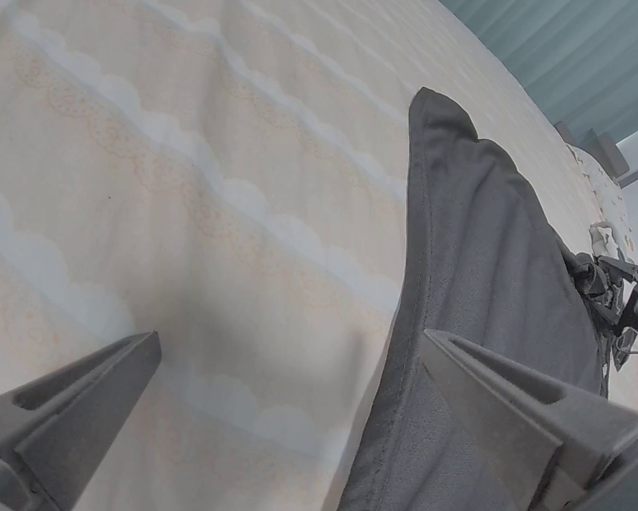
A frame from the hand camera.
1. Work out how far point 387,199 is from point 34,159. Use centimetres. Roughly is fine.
Straight line: 19 centimetres.
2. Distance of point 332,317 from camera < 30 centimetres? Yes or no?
Yes.
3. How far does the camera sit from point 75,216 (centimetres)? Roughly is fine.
Somewhere near 8 centimetres.
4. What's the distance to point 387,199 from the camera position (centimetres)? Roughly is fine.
Estimated at 18 centimetres.
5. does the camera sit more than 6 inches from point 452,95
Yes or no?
Yes.
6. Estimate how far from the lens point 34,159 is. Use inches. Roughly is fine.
I'd estimate 3 inches.
